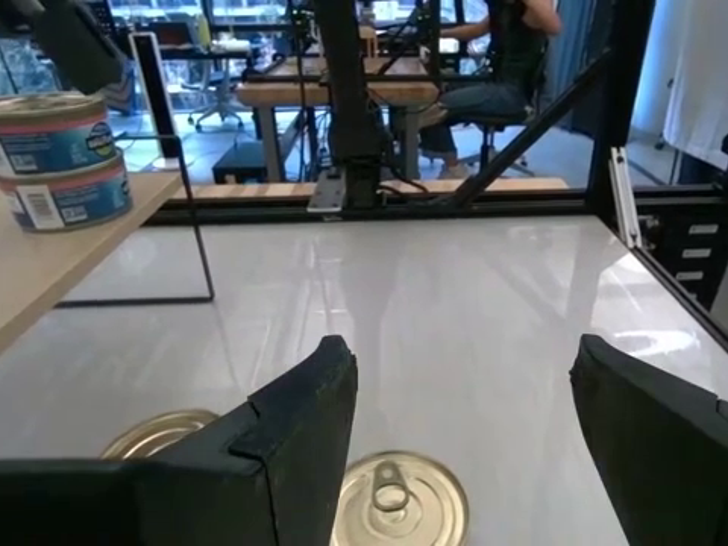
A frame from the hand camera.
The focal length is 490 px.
Q: State the distance between the gripper fingertips and the gold lid at pixel <161, 431>. Answer in m.
A: 0.295 meters
Q: State the distance between the gripper fingertips and the gold-lidded tin at pixel <404, 507>. Answer in m.
A: 0.204 meters
Q: State the distance between the gripper fingertips and the blue-and-red labelled tin at pixel <43, 134>. Answer in m.
A: 0.356 meters
